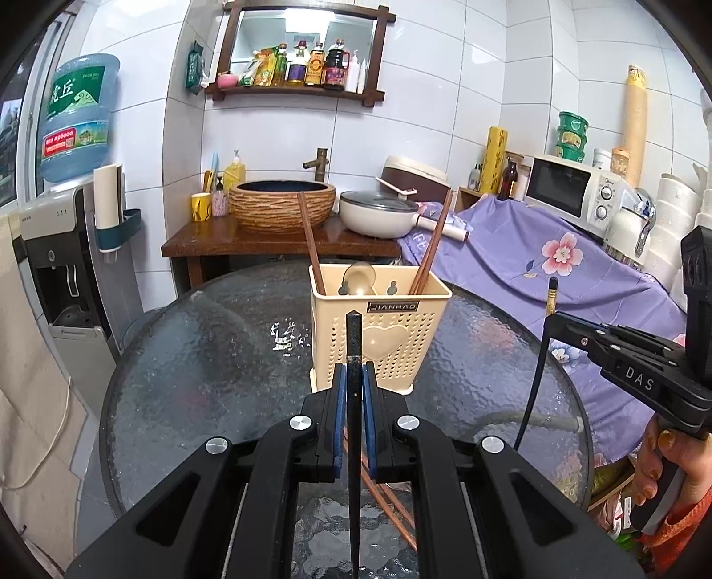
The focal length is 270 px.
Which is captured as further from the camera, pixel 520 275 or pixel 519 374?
pixel 520 275

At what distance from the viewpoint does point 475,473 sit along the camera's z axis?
58 millimetres

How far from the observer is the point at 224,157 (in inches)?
38.49

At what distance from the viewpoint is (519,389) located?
1.203ft

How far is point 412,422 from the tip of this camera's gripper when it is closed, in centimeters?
5.6

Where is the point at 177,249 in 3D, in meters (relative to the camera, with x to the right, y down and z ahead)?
(-0.553, -0.157, 0.710)

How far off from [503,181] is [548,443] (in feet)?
3.642

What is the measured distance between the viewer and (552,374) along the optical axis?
402 millimetres

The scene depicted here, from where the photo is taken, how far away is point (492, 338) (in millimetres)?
487

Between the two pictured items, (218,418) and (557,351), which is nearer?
(218,418)

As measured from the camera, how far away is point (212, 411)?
0.913 ft

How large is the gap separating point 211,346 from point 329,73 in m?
1.059

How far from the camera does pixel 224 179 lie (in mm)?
969

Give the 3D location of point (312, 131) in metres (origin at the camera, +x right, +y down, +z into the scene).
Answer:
(-0.187, -0.732, 1.017)

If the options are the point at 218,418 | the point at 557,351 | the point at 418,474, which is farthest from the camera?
the point at 557,351

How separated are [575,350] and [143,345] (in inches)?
38.71

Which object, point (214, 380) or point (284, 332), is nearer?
point (214, 380)

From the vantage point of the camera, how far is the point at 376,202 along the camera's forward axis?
850mm

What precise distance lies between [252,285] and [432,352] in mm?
382

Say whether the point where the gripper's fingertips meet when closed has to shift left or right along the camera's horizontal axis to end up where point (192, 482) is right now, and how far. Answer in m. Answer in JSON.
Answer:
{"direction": "left", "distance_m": 0.041}

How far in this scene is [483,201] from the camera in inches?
42.79

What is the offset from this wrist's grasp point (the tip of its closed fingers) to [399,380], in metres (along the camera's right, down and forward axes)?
(0.055, 0.066, 0.199)

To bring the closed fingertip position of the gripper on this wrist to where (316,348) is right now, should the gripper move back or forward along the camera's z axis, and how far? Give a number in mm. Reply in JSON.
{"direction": "forward", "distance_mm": 148}

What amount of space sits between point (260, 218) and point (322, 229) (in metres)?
0.232

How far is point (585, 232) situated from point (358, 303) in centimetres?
97.8

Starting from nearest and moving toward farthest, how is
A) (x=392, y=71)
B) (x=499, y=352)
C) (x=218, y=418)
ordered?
(x=218, y=418), (x=499, y=352), (x=392, y=71)

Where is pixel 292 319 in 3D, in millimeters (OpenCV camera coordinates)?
(-109, 34, 466)
